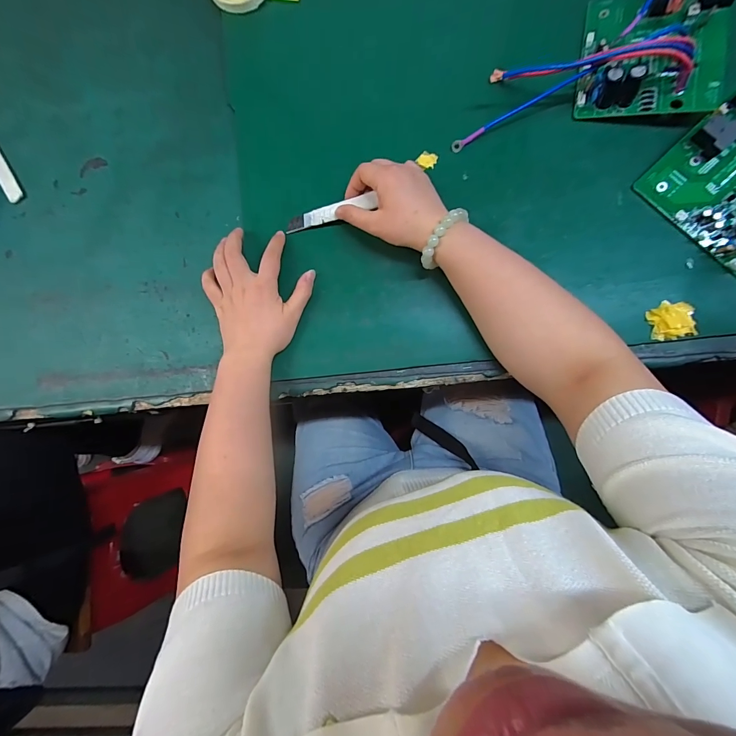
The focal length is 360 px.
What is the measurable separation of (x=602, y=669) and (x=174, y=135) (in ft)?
2.12

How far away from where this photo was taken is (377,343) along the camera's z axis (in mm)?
413

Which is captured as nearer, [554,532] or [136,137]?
[554,532]

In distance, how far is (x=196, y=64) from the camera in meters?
0.47

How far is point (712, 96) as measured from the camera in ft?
1.26

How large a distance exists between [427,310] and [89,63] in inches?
23.19

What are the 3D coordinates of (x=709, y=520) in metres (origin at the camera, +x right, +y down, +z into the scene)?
(0.188, 0.084, 0.196)

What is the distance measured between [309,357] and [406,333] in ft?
0.38

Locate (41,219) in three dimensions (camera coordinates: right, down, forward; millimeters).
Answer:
(-437, -199, 478)

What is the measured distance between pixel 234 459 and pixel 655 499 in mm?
333

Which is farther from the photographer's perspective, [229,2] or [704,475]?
[229,2]

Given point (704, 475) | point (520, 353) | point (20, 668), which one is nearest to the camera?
point (704, 475)

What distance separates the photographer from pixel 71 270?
0.47 meters

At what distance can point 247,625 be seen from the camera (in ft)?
0.85

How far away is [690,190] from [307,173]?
1.425ft

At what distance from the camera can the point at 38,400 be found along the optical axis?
1.481 ft

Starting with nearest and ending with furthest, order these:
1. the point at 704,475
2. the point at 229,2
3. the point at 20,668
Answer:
the point at 704,475, the point at 229,2, the point at 20,668

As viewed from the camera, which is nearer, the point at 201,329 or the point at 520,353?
the point at 520,353

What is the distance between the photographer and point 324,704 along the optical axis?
18.1 centimetres

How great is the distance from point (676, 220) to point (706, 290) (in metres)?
0.09

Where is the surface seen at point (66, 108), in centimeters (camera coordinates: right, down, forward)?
(-41.4, -35.8, 49.0)

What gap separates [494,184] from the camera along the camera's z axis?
41.8cm

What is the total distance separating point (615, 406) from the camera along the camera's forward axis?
286 millimetres
